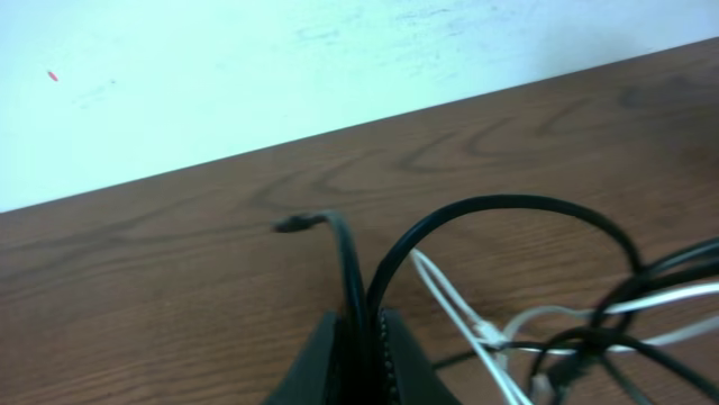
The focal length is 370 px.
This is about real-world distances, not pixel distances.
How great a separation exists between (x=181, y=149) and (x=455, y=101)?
413 millimetres

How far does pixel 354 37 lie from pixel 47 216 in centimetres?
49.3

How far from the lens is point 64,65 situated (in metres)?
0.403

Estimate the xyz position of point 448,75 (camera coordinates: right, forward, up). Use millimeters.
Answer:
(125, 527, 184)

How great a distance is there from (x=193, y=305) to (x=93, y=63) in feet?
0.967

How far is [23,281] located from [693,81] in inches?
37.35

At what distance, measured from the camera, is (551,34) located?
1.686 feet

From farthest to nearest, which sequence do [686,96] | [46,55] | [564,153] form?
[686,96] > [564,153] > [46,55]

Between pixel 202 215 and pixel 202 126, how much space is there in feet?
0.404

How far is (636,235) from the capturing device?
38.7 cm

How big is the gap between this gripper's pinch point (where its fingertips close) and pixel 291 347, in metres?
0.288

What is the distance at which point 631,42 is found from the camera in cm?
55.4

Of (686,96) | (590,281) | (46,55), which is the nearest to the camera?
(590,281)

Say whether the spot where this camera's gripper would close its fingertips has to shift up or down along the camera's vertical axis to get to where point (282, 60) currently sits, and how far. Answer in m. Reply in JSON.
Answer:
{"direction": "up", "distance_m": 0.213}

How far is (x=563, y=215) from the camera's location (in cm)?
41.3

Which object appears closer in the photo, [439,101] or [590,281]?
[590,281]

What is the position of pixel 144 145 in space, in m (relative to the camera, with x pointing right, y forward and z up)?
(-0.301, 0.500, 0.080)

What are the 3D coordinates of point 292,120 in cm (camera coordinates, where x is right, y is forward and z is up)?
(-10.0, 52.5, 11.9)

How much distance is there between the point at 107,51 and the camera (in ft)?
1.316

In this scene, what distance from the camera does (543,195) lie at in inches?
17.06

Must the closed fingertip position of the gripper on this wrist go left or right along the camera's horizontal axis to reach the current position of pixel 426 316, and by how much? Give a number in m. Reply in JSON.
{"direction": "right", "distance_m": 0.064}

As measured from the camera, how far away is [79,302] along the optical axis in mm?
415

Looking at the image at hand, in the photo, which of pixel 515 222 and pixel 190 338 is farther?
pixel 515 222

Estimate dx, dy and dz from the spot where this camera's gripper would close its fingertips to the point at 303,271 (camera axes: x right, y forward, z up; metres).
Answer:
(-0.064, 0.311, -0.042)

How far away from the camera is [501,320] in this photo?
1.140 feet

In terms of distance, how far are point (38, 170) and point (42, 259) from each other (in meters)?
0.123

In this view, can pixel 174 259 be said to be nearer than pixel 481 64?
Yes
